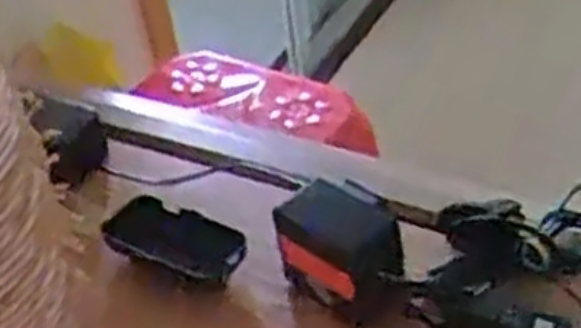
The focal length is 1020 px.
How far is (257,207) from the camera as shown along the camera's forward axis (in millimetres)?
747

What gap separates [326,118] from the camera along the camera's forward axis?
1133 mm

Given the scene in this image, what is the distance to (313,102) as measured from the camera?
1.15 m

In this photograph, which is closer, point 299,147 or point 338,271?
point 338,271

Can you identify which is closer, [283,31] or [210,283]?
[210,283]

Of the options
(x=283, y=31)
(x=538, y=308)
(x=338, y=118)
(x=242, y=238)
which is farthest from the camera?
(x=283, y=31)

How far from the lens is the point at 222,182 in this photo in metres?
0.78

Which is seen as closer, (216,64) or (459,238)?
(459,238)

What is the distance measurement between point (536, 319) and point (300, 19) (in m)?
1.74

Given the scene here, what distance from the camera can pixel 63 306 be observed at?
650mm

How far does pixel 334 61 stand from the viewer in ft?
7.37

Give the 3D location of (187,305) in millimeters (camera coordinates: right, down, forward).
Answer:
(-70, 95, 689)

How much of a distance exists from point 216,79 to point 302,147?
407mm

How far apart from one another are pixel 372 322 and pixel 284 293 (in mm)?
73

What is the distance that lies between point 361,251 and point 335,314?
1.73 inches

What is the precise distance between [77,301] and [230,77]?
0.59 meters

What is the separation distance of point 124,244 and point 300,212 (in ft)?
0.47

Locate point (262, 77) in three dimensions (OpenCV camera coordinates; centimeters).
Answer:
(-3.2, -10.0, 119.1)

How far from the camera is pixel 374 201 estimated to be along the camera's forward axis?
2.167ft

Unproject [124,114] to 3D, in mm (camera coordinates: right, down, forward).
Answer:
(-143, -43, 881)

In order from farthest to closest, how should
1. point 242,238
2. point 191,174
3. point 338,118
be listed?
point 338,118 → point 191,174 → point 242,238

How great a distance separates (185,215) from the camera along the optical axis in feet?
2.42

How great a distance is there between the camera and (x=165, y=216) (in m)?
0.74
